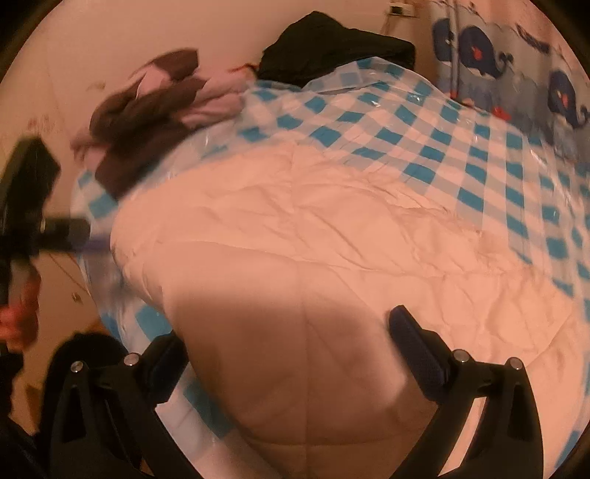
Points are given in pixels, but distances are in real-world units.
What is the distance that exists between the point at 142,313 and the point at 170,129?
1.010 feet

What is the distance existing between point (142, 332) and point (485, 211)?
1.714ft

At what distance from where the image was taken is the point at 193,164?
1.165 feet

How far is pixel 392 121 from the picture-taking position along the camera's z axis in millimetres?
470

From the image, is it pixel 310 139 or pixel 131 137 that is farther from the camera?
pixel 310 139

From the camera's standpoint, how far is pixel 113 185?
0.943 ft

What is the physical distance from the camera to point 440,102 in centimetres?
47.1

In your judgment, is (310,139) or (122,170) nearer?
(122,170)

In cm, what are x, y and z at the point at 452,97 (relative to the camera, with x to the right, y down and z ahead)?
(59.0, -57.7, 58.1)

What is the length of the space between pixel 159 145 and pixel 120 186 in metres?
0.101

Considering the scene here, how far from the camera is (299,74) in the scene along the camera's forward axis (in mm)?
564

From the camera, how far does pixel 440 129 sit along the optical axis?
45.7 centimetres

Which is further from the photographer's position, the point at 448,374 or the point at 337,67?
the point at 337,67

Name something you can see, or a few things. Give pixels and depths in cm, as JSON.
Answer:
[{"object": "blue-checked cover", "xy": [461, 155], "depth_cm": 40.0}]

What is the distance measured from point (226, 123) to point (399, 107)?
0.438 meters

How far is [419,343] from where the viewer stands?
8.1cm

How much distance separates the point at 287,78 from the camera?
1.854 feet

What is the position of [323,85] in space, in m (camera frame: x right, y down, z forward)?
(0.076, -0.491, 0.563)
